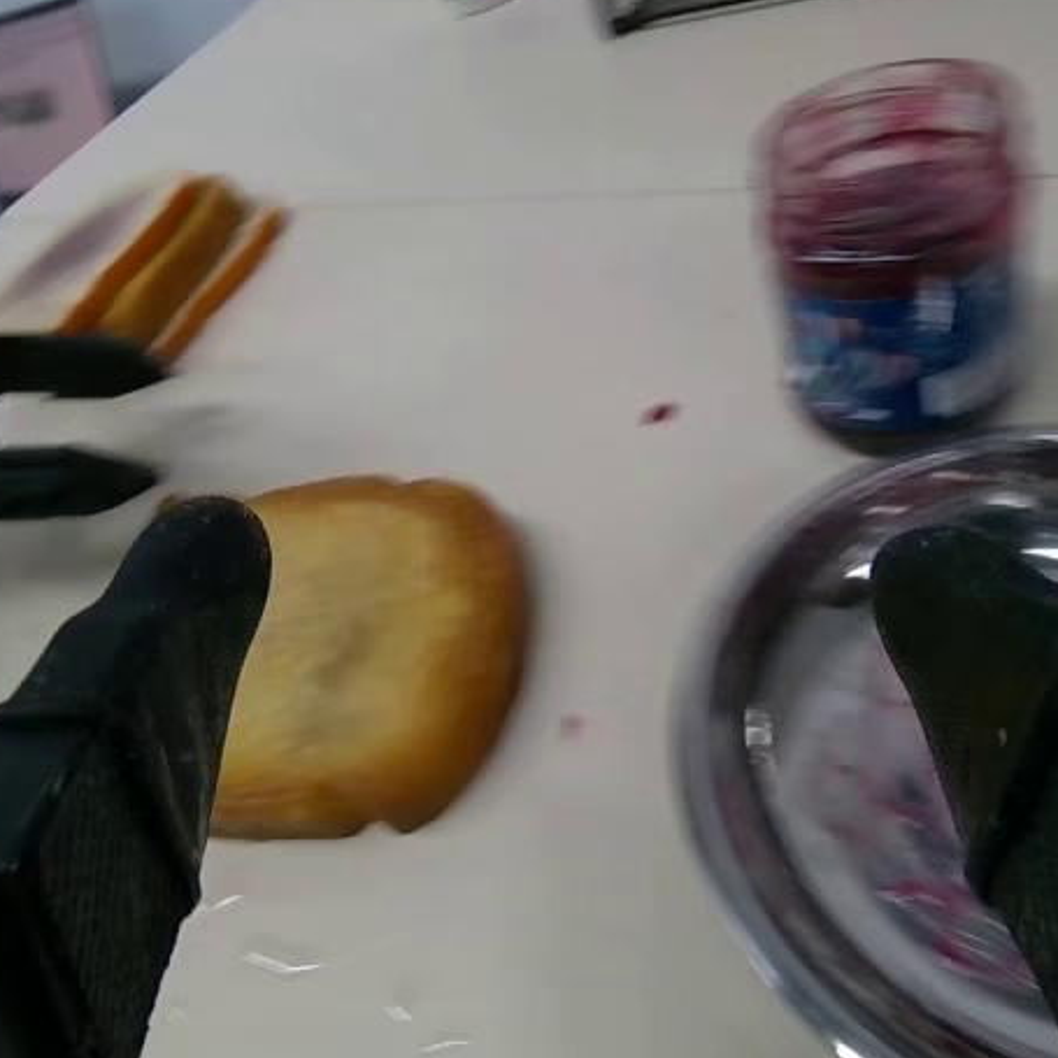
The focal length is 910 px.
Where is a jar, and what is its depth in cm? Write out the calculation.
Pixel: (891, 166)
Edges: (775, 255), (1014, 255)
Apparent size = 1014 - 775 = 239 px
Physical size ≈ 5.3 cm
Depth = focal length · physical size / apparent size = 910 · 5.3 / 239 = 20.2 cm
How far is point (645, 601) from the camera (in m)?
0.24
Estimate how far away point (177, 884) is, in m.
0.08
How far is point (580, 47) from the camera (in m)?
0.50
